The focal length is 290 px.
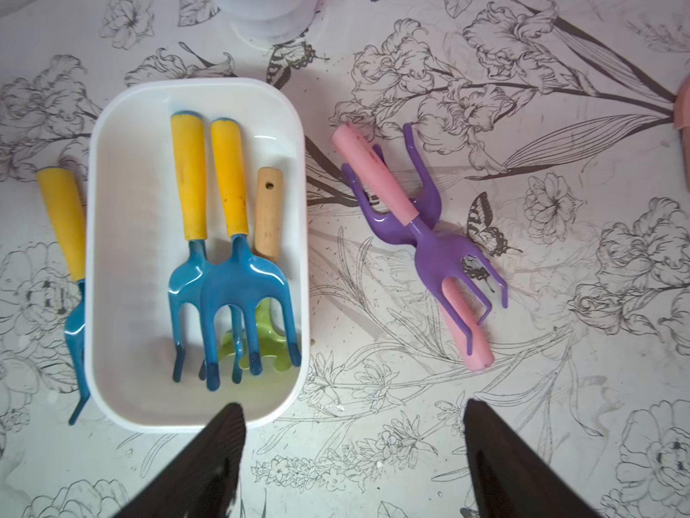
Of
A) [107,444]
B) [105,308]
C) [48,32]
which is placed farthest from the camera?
[48,32]

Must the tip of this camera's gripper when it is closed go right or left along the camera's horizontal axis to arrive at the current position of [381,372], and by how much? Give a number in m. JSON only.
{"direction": "right", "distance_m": 0.030}

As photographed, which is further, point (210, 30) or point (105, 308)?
point (210, 30)

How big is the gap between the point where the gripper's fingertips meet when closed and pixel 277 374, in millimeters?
159

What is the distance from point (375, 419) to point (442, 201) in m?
0.202

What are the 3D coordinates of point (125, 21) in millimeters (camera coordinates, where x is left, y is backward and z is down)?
(224, -300, -225)

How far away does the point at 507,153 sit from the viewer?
0.278 m

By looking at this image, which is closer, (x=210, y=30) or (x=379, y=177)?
(x=379, y=177)

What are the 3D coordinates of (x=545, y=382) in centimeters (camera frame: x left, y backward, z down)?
(-18.7, -26.7, 10.7)

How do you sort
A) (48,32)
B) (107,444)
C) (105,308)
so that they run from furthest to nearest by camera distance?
(48,32) > (107,444) > (105,308)

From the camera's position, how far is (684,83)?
0.274 m

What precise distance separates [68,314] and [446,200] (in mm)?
379

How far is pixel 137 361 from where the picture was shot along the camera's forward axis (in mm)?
250

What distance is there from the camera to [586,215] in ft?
0.894

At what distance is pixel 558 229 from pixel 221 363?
1.095 feet

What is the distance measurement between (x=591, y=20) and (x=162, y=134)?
43.3cm

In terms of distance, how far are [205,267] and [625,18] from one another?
46.7 cm

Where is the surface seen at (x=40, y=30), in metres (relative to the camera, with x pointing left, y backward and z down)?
(0.310, -0.303, -0.217)

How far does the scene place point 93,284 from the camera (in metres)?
0.222

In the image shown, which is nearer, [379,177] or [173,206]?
[379,177]

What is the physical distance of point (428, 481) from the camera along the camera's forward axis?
267 mm

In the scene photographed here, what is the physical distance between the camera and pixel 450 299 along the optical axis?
24.3 cm

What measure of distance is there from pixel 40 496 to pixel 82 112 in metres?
0.341

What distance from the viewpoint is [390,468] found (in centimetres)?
26.9

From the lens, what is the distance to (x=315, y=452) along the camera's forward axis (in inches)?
10.71

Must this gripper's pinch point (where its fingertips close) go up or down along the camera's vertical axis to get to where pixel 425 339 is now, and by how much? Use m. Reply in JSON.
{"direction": "down", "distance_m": 0.021}

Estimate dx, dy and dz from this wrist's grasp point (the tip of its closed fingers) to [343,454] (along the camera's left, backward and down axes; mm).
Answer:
(4, -175, 118)
